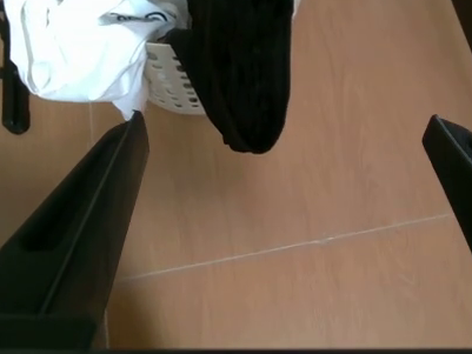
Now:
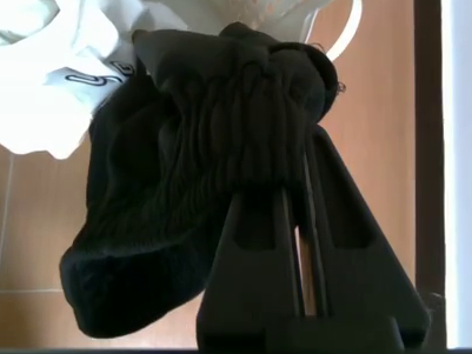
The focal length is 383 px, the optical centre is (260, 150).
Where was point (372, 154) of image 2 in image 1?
[428, 81]
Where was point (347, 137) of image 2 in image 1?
[397, 71]
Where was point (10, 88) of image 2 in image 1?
[76, 35]
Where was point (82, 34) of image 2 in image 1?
out of view
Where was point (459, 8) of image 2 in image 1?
out of view
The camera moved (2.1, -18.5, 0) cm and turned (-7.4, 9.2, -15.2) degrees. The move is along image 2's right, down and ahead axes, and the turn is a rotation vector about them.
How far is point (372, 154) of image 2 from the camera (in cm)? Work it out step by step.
In image 1: (428, 81)
Lens distortion: small
With the camera's turn undone = (428, 81) rotated by (7.4, -9.2, 15.2) degrees = (380, 72)
Shift in y = 72 - 154 = -82 px
Pixels from centre = 72 - 150 = -78 px
Depth = (focal length · move down - pixels from centre · move ahead) / shift = (383 · (-18.5) - (-78) · 0) / (-82) = (-7085.5 - 0) / (-82) = -7085.5 / (-82) = 86.4 cm
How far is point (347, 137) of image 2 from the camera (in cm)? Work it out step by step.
In image 1: (397, 71)
Lens distortion: small
With the camera's turn undone = (397, 71) rotated by (7.4, -9.2, 15.2) degrees = (356, 54)
Shift in y = 54 - 137 = -83 px
Pixels from centre = 54 - 150 = -96 px
Depth = (focal length · move down - pixels from centre · move ahead) / shift = (383 · (-18.5) - (-96) · 0) / (-83) = (-7085.5 - 0) / (-83) = -7085.5 / (-83) = 85.4 cm
